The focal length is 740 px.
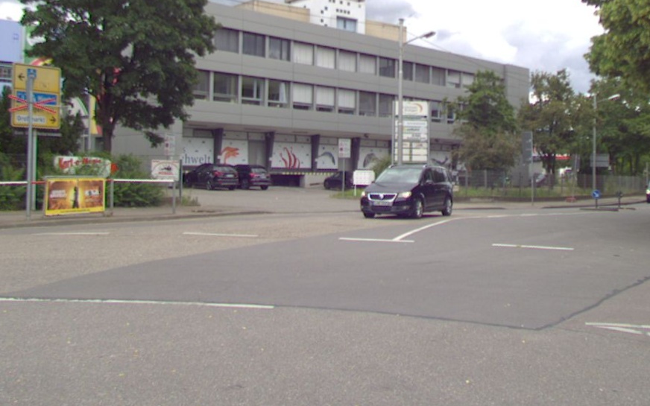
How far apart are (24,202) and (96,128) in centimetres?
1109

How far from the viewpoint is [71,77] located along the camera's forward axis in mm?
23933

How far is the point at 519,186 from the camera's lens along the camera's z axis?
4879 centimetres

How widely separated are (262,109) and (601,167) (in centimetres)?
2803

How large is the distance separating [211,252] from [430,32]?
86.9 feet

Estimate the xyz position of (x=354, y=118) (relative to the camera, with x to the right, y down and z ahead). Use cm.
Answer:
(245, -676, 6078)

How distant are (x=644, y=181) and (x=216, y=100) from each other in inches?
1797

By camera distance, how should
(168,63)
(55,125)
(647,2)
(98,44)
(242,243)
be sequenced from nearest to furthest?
(242,243)
(647,2)
(55,125)
(98,44)
(168,63)

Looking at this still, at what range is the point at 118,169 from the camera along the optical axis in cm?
2462

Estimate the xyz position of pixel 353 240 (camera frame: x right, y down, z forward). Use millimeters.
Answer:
(571, 702, 14909)

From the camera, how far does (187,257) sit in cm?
1158

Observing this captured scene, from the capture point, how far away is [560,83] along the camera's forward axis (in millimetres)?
57686

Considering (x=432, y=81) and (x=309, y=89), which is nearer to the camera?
(x=309, y=89)

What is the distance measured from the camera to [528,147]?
4554 centimetres

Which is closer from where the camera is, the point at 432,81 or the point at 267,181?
the point at 267,181

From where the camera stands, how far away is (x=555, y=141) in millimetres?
55631

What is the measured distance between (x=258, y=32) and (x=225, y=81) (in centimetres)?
421

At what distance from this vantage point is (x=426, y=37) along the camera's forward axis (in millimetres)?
36278

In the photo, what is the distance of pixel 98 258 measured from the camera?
36.9 feet

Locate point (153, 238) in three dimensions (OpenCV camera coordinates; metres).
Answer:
(-3.27, 0.63, 14.41)

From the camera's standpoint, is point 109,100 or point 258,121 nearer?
point 109,100

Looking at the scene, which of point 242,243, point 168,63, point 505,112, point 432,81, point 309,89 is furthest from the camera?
point 432,81

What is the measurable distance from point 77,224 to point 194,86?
8919 mm
